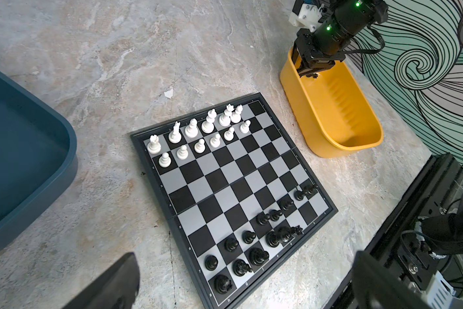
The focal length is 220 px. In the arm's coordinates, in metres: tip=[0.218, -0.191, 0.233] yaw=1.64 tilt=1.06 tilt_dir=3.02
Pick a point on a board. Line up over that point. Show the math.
Board: pixel (228, 183)
Spot straight below the gripper: (181, 276)
Gap right in the picture ≈ 0.051 m
Gap up in the picture ≈ 0.111 m
Picture right, in the arm's axes = (cos(yaw), sin(yaw)) = (cos(1.64), sin(1.64)) = (-0.069, 0.998)
Picture up, in the arm's axes = (-sin(yaw), cos(yaw)) = (-0.998, -0.069)
Move = gap right × picture right + gap up × picture up = 0.051 × (-0.069, 0.998) + 0.111 × (-0.998, -0.069) = (-0.114, 0.043) m
New position = tip + move = (0.218, -0.191) + (-0.114, 0.043) = (0.104, -0.148) m
Distance to move = √((-0.114)² + 0.043²) = 0.122 m
Already lined up (within 0.02 m)? 0.122 ≥ 0.02, so no
